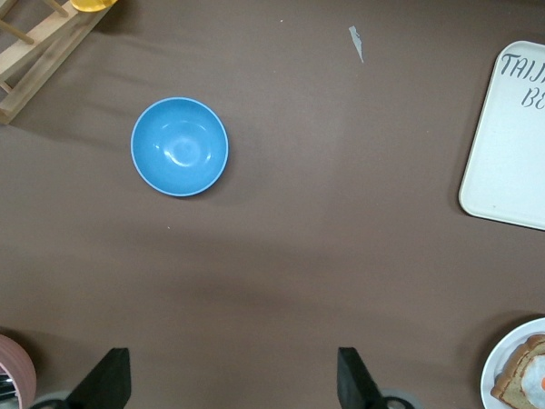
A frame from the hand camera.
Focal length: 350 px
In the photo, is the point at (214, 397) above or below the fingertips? below
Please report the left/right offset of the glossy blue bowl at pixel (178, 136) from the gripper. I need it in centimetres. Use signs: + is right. -11
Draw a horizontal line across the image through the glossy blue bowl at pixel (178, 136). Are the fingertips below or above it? below
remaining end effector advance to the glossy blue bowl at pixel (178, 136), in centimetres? 37
